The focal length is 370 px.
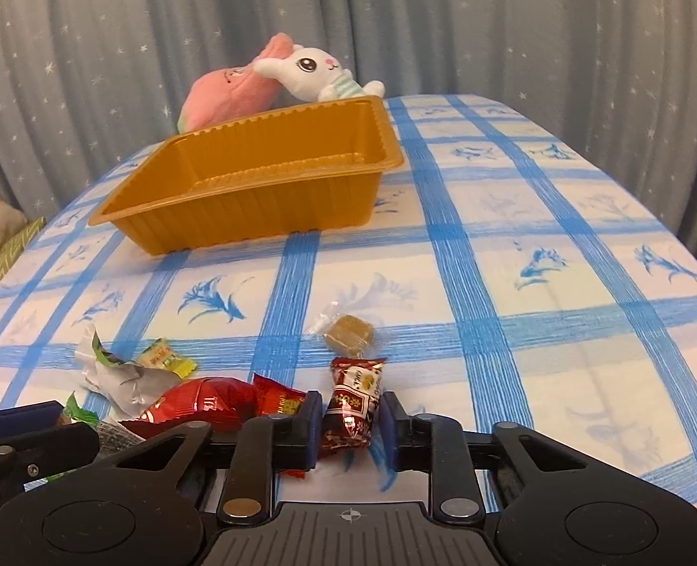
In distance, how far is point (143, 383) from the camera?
0.16m

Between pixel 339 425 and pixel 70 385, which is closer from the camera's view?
pixel 339 425

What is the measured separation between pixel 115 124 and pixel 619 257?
1.03 meters

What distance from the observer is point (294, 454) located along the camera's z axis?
8.2 cm

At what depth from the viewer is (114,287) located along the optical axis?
28.8 centimetres

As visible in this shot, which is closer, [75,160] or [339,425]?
[339,425]

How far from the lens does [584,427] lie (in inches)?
5.42

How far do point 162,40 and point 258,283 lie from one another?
30.09 inches

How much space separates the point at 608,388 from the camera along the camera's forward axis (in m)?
0.15

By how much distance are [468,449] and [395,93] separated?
2.546ft

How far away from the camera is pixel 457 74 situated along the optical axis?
713 mm

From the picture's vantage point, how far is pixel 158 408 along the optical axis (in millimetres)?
129

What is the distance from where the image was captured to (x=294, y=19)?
59.0 centimetres

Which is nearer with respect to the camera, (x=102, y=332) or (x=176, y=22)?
(x=102, y=332)

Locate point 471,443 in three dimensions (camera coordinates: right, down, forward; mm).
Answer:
(30, 38, 80)

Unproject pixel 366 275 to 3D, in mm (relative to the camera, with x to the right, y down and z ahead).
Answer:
(12, -5, 248)

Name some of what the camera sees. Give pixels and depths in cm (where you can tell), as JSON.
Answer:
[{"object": "dark red candy", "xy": [353, 405], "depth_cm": 13.3}, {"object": "clear-wrapped brown cube", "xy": [349, 333]}]

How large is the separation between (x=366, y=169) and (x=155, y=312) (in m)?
0.18
